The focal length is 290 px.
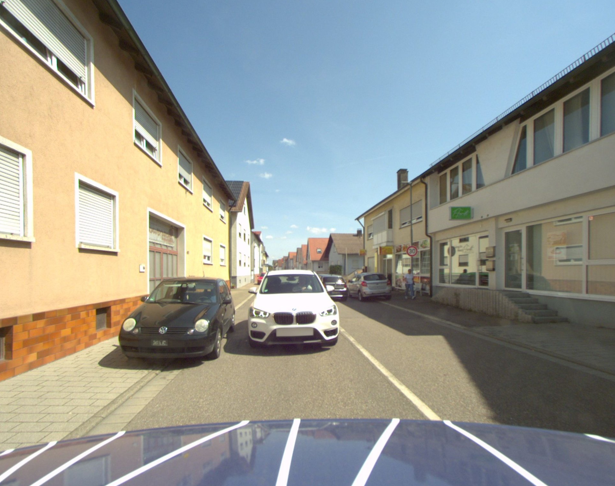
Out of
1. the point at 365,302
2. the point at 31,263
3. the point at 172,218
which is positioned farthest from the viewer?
the point at 365,302

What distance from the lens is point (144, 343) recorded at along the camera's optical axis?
13.9ft

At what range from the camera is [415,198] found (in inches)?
720

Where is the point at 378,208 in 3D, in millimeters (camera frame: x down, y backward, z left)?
(-2588, -23297, -5479)

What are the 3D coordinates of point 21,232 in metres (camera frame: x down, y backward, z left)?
(-0.15, -4.29, 4.30)

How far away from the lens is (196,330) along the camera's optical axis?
4.64 metres

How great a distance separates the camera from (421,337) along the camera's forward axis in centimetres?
745

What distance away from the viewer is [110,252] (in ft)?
21.7

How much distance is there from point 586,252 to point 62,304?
1253cm

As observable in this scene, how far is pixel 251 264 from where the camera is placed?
37354 millimetres

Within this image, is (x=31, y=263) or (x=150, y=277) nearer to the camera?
(x=31, y=263)

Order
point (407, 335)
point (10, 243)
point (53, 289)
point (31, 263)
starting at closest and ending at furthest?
point (10, 243)
point (31, 263)
point (53, 289)
point (407, 335)

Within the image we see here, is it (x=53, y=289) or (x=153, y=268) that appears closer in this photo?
(x=53, y=289)

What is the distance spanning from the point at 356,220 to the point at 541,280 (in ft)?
65.1

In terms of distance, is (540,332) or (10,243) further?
(540,332)

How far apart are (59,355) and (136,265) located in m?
3.29

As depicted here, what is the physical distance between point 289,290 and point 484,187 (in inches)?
382

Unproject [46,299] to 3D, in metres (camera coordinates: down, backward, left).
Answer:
(0.95, -4.63, 4.34)

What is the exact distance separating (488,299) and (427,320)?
2.15m

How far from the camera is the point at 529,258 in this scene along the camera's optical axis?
10033 mm

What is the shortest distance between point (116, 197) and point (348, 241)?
41462mm

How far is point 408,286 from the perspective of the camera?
15.6 m

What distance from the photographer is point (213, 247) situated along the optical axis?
54.9 ft
